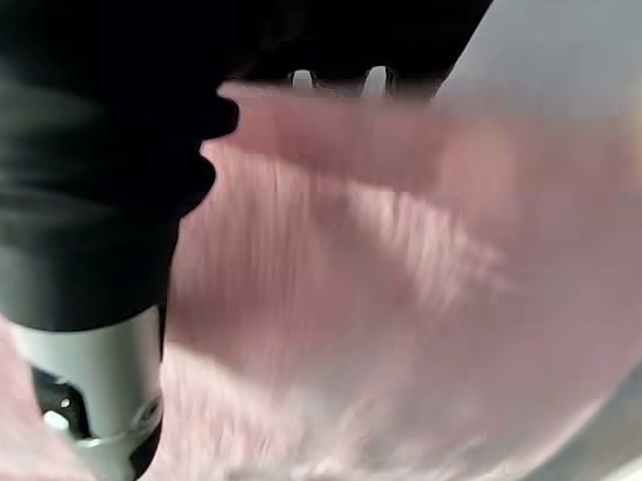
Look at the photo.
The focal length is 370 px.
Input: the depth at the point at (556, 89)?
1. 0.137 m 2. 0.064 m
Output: 1
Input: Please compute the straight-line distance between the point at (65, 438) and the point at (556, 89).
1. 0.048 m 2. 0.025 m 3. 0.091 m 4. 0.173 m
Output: 4
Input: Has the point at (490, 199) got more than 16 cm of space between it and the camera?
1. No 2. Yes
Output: 1
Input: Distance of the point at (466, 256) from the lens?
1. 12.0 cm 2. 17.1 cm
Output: 1
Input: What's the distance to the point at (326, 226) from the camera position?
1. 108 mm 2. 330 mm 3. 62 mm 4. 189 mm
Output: 1
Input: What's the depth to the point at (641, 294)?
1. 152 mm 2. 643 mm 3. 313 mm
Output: 1
